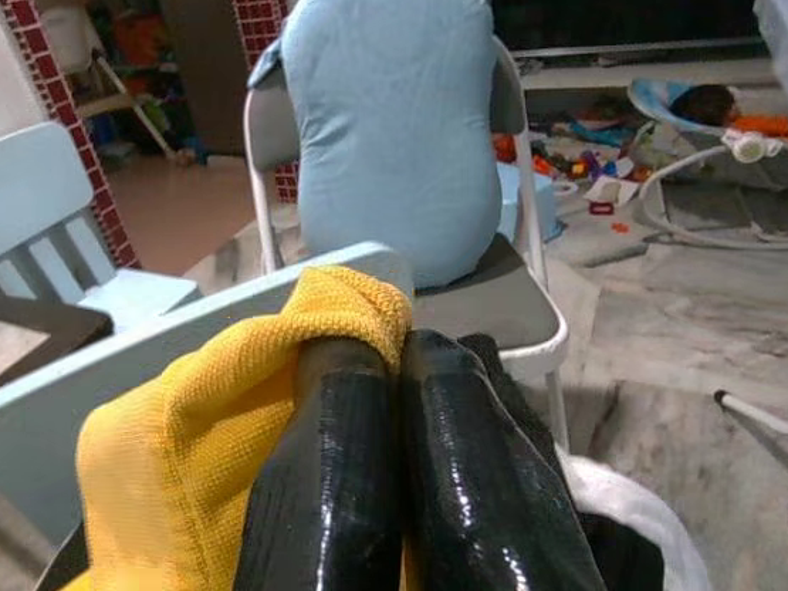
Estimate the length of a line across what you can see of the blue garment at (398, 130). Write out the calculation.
Actual span ≈ 26.8 cm
Edge pixels: (299, 135), (487, 127)
Apparent span = sqrt((487 - 299)^2 + (135 - 127)^2) = 188 px
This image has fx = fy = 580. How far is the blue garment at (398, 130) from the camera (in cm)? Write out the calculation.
Depth = focal length * actual span / apparent span = 580 * 26.8 / 188 = 82.7 cm
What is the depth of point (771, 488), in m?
0.95
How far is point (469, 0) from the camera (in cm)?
78.4
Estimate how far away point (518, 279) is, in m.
0.84
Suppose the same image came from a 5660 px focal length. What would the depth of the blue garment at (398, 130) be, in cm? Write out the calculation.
Depth = focal length * actual span / apparent span = 5660 * 26.8 / 188 = 806.9 cm
